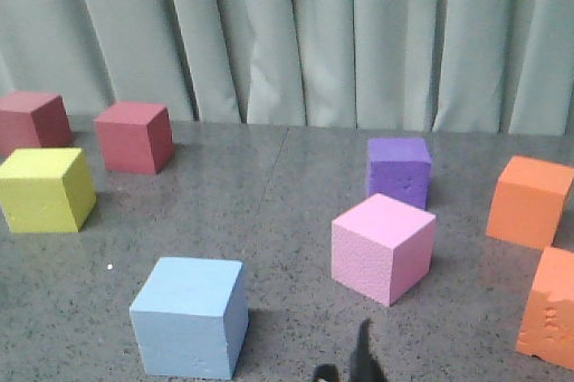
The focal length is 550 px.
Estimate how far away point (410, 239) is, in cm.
42.2
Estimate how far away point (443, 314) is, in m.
0.435
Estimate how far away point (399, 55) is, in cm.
69.3
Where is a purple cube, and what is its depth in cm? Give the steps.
Location: (400, 161)
Edge pixels: (367, 173), (430, 173)
Apparent span = 430 - 367 = 63 px
True span ≈ 6.1 cm
Distance from the camera = focal length * true span / apparent span = 550 * 6.1 / 63 = 53.3 cm
